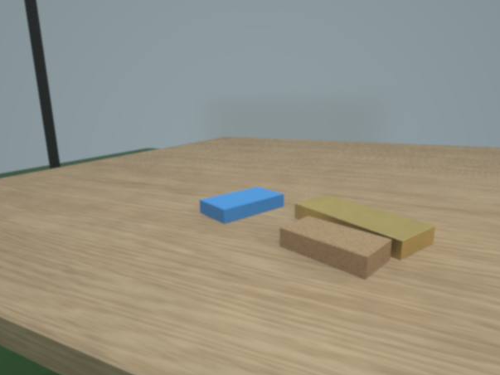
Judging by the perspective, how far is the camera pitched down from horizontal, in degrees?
about 15 deg
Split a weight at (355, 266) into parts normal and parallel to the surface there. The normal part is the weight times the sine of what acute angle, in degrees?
about 0 deg
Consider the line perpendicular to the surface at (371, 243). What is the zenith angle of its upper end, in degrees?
about 0 deg
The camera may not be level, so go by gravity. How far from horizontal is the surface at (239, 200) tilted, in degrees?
about 1 deg
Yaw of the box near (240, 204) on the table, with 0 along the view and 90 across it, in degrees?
about 50 deg
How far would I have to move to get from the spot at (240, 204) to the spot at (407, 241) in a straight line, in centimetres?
about 20 centimetres
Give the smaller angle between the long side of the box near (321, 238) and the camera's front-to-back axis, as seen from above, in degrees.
about 44 deg
